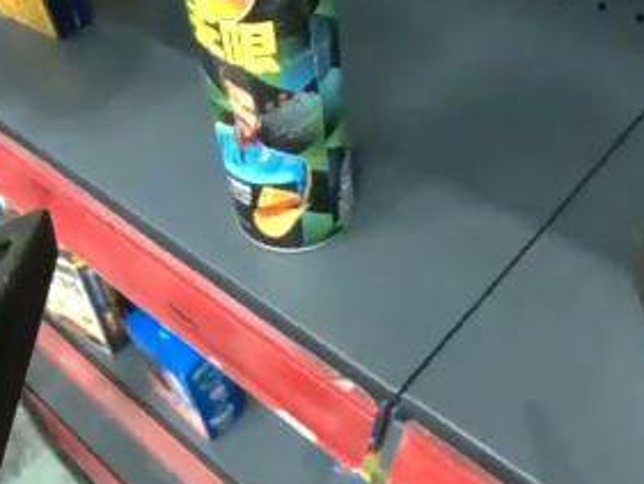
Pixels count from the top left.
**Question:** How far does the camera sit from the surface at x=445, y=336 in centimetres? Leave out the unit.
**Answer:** 35.3

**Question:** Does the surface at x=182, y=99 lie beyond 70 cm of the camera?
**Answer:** No

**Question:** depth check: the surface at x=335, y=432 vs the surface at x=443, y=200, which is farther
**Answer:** surface at x=443, y=200

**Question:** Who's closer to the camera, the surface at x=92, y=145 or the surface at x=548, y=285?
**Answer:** surface at x=548, y=285

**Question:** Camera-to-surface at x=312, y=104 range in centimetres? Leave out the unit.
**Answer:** 33.0

